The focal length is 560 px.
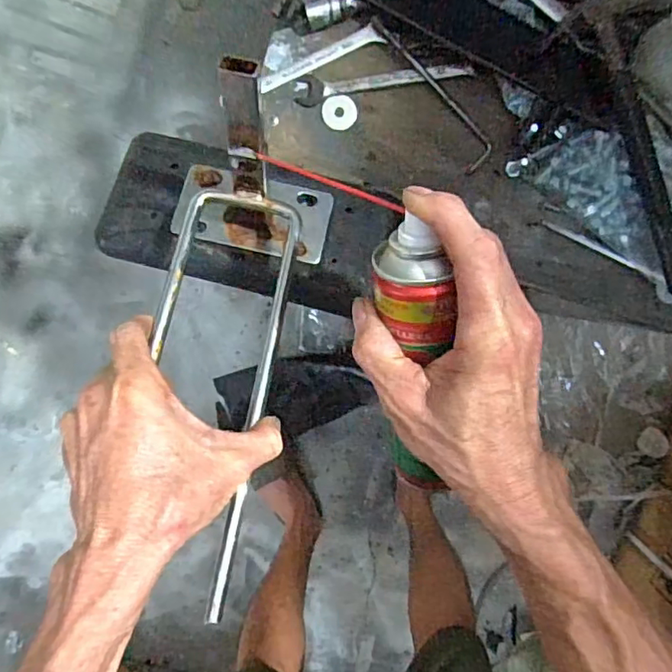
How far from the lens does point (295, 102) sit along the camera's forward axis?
0.484 m

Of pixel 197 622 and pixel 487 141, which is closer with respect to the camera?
pixel 487 141

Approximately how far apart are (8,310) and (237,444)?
102.2 centimetres

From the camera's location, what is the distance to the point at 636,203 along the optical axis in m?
0.476

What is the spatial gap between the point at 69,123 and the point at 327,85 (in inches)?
31.95

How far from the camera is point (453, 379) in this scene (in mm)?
260

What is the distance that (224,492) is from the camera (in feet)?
0.965

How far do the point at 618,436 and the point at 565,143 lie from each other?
881mm

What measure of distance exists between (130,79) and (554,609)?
44.45 inches

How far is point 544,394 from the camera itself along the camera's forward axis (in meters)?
1.095

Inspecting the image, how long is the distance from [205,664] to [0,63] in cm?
128.6

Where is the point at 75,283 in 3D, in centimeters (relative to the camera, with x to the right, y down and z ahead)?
(-52.9, -10.6, 112.6)

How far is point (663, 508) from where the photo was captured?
1.140 meters

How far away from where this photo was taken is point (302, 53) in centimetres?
47.9

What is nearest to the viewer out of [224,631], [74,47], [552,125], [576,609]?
[576,609]

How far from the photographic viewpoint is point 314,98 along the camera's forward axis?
48.1 cm

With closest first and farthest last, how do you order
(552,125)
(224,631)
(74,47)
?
(552,125) < (74,47) < (224,631)

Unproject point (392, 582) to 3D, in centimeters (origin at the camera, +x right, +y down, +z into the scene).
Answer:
(12.0, 52.7, 118.9)

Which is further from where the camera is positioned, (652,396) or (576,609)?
(652,396)

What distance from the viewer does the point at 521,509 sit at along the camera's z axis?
0.270 metres

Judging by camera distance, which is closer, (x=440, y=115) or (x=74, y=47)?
(x=440, y=115)

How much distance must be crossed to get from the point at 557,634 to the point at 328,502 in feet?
3.047

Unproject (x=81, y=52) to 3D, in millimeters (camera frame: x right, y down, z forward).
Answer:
(-490, -545, 1068)
